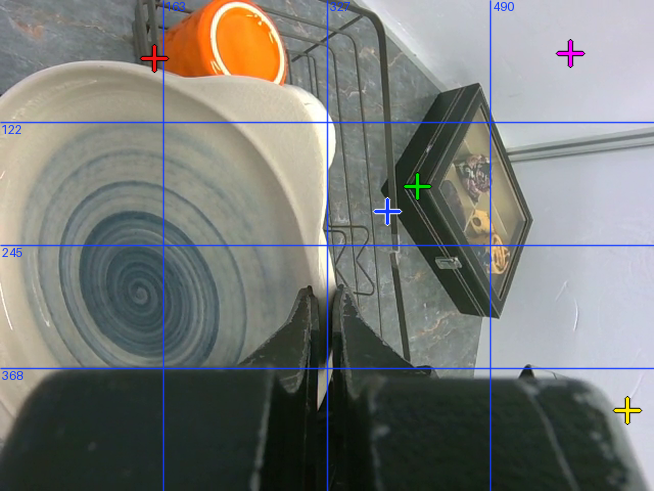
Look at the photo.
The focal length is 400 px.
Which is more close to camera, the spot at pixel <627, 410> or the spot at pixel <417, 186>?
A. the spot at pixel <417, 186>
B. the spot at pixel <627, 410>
A
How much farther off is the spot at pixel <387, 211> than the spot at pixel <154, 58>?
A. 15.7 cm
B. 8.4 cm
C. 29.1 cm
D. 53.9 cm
C
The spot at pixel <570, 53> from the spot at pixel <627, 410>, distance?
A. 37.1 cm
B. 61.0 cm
B
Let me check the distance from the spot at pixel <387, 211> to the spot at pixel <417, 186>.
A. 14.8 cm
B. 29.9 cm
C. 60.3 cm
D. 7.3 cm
D
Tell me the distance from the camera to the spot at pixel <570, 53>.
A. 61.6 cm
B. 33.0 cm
A
